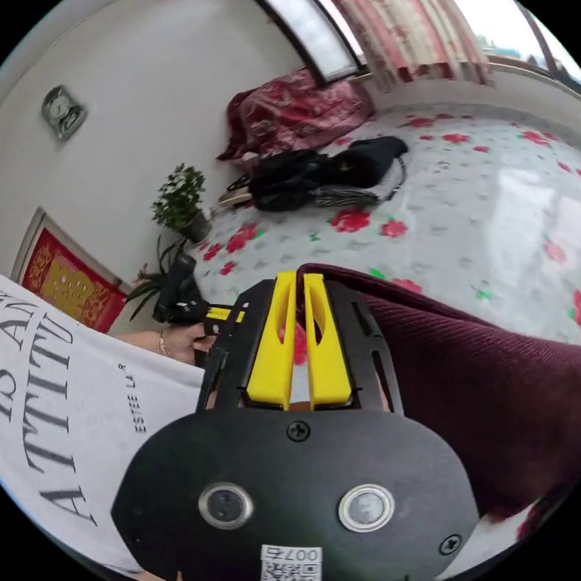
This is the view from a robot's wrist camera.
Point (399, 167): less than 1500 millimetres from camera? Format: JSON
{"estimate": true}

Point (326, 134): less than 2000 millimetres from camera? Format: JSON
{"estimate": true}

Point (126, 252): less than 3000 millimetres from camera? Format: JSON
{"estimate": true}

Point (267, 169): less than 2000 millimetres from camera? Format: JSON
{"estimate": true}

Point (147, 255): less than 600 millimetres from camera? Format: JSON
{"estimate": false}

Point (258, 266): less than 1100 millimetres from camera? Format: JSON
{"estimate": true}

